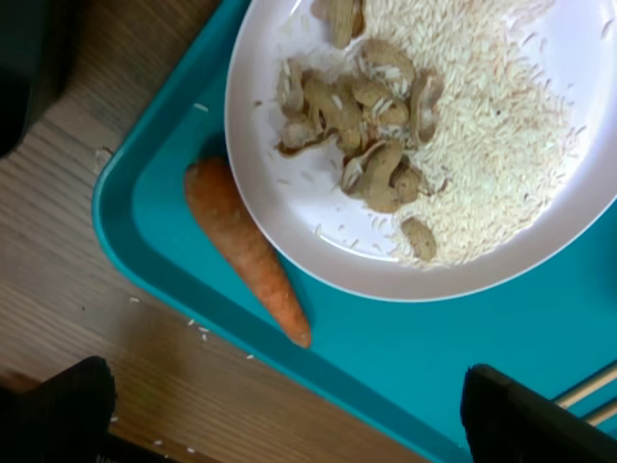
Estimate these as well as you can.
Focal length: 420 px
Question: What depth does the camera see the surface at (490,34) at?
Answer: About 6.9 inches.

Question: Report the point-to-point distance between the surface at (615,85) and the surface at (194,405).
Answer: About 12.0 inches.

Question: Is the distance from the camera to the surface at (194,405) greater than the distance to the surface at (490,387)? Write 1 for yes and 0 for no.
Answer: 1

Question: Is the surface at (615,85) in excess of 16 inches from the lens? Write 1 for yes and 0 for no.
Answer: 0

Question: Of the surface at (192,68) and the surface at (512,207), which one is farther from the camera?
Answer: The surface at (512,207).

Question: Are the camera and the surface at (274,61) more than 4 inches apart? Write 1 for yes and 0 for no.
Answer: 1

